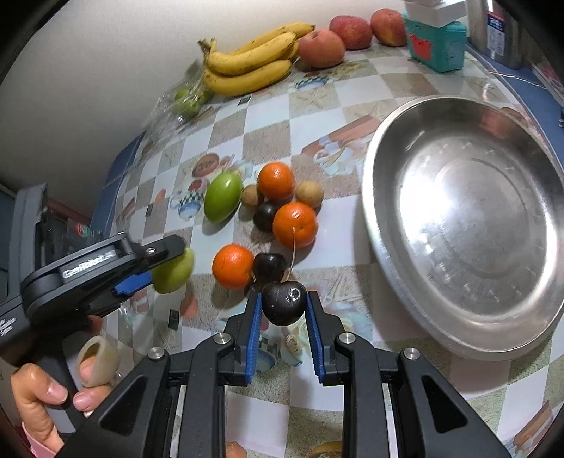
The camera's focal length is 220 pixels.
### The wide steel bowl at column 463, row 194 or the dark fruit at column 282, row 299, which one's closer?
the dark fruit

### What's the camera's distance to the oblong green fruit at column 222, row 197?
20.7cm

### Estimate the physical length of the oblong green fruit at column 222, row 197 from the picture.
5.5cm

